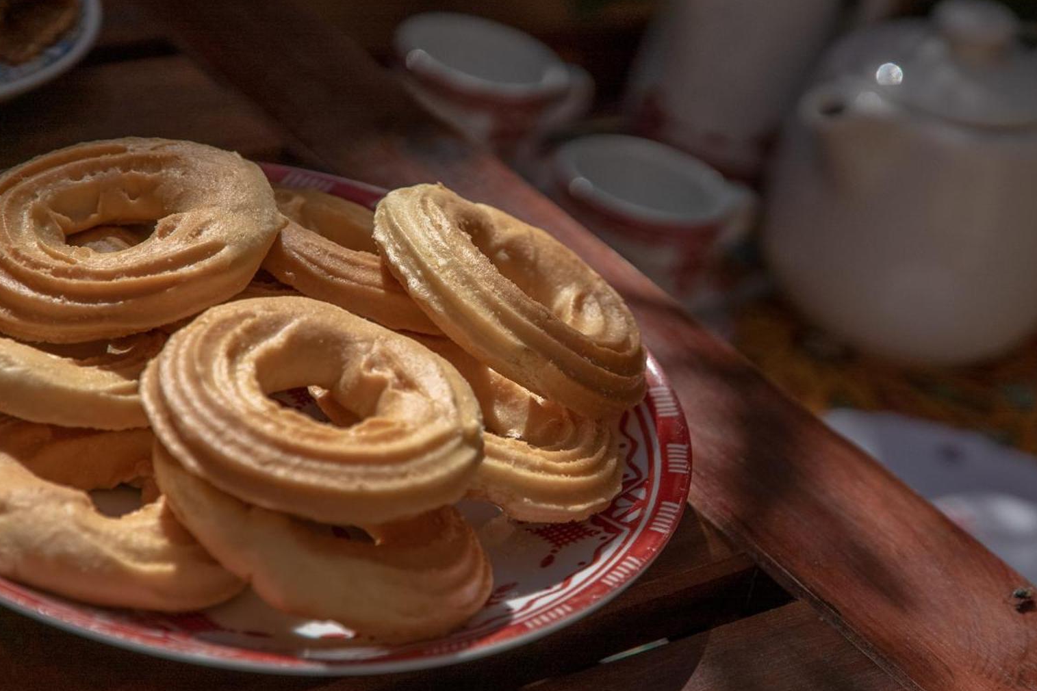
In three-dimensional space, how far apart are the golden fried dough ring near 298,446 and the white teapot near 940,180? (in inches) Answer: 17.2 inches
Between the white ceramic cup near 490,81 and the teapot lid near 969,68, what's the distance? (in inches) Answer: 9.5 inches
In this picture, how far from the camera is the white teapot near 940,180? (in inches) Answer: 32.9 inches
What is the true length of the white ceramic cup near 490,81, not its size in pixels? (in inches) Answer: 3.6 inches
